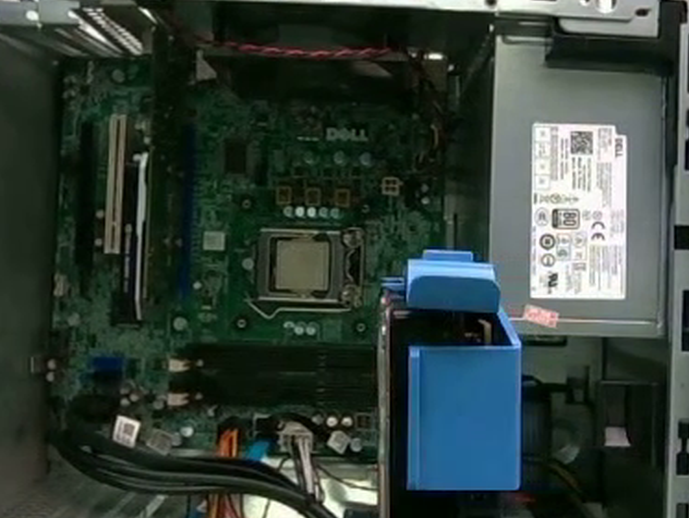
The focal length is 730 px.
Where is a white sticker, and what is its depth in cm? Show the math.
Pixel: (579, 160)
Edges: (579, 124), (579, 298)
Apparent span = 298 - 124 = 174 px
Real span ≈ 7.7 cm
Distance = focal length · real span / apparent span = 730 · 7.7 / 174 = 32.3 cm
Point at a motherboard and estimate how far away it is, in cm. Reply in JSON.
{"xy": [242, 202], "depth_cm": 45.9}
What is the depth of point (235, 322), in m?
0.456
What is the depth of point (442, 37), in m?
0.346
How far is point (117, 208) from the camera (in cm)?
44.4
